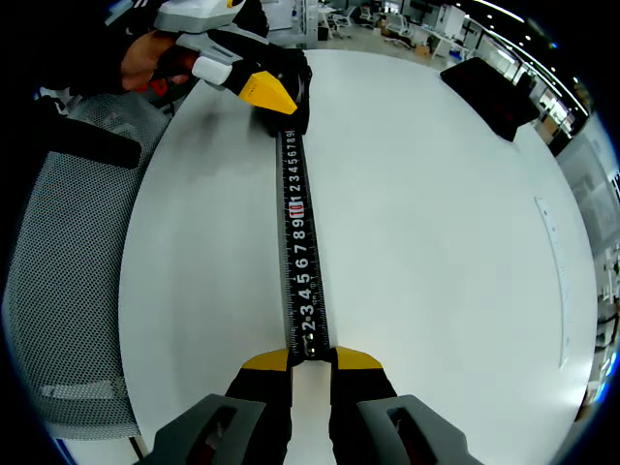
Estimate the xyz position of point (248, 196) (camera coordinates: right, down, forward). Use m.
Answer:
(-0.055, -0.044, 0.167)

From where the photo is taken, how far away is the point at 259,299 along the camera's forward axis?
139mm

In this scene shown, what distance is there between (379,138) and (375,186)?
7.0 centimetres

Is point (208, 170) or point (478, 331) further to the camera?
point (208, 170)

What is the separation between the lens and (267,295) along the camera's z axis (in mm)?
139

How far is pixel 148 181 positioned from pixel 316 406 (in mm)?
286

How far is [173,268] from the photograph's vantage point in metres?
0.146

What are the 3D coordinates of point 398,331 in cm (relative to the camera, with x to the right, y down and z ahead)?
(6.2, 6.1, 13.0)

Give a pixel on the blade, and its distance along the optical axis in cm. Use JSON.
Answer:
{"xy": [298, 243], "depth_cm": 13.2}

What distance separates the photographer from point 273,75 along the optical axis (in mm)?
139

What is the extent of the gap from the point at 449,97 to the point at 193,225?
1.476 feet

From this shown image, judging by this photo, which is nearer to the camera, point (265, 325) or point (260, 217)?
point (265, 325)

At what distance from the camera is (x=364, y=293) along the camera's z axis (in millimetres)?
140

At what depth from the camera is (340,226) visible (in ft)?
0.514

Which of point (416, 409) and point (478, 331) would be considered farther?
point (478, 331)

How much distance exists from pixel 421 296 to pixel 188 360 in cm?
18.8

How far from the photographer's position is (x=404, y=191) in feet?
0.552

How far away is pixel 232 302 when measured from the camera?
138 millimetres

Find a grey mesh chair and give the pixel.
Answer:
[68,292]
